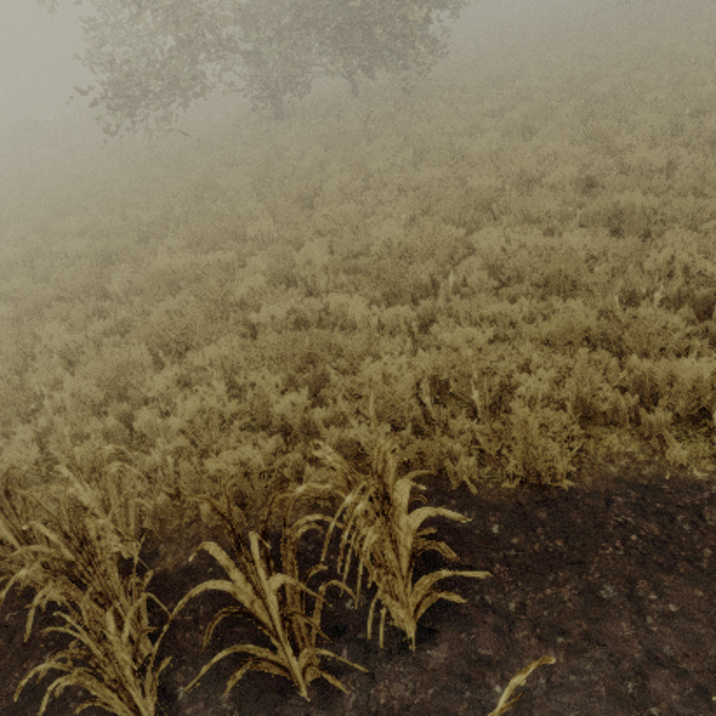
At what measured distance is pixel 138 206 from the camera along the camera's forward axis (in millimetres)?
13125

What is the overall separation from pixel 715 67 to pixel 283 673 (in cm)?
1766

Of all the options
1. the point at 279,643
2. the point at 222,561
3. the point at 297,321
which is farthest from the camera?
the point at 297,321

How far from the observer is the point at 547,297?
6.68 metres

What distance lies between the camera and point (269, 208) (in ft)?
37.1

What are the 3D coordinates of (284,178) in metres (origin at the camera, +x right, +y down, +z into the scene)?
(-1.92, -4.71, 13.96)

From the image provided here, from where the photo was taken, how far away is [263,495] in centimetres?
518

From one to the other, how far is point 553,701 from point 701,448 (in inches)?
94.1

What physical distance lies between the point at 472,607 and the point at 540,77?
1906cm

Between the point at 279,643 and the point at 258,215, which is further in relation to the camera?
the point at 258,215

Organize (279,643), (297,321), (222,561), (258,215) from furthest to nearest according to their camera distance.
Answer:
(258,215) → (297,321) → (279,643) → (222,561)

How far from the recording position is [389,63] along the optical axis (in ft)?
53.9

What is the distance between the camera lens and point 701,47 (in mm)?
15878

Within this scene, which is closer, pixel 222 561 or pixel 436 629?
pixel 222 561

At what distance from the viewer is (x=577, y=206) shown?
8996 millimetres

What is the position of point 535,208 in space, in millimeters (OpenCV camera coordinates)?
(2737, -2360, 8537)

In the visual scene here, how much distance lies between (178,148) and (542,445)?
61.5 feet

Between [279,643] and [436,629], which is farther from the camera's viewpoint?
[436,629]

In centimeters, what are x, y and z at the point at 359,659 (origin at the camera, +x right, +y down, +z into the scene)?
(0, 195, 394)

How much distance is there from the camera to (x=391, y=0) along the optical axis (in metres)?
14.3

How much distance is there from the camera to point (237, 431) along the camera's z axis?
557cm

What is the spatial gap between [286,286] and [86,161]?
57.2 feet
